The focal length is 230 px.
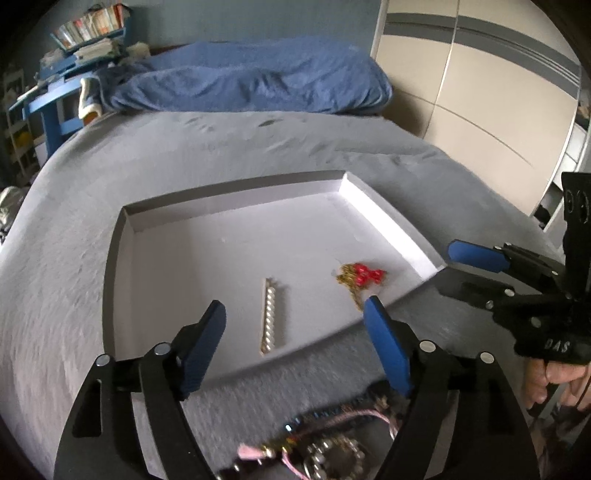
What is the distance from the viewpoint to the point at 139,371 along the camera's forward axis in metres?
0.060

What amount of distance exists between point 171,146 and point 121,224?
300 mm

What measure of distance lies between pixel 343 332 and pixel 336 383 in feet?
0.136

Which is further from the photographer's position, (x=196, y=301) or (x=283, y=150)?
(x=283, y=150)

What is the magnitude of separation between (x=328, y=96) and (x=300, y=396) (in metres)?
0.981

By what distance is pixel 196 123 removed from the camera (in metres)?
0.523

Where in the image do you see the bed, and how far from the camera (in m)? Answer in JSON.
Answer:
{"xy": [111, 166], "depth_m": 0.319}

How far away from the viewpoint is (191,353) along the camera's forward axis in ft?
0.231

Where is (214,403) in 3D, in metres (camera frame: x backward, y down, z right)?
(-0.116, 0.106, -0.054)

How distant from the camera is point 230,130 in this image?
487 millimetres

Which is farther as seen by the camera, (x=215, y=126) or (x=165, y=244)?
(x=215, y=126)

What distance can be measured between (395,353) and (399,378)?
0.035ft

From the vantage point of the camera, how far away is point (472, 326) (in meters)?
0.180

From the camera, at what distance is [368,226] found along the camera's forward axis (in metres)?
0.275

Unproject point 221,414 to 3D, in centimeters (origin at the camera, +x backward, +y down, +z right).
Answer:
(-11.2, 11.2, -4.9)

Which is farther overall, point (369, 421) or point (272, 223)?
point (272, 223)

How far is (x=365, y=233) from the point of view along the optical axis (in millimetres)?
263

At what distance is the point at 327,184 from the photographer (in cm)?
30.2

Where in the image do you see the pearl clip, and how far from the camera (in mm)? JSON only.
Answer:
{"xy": [271, 321], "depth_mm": 166}
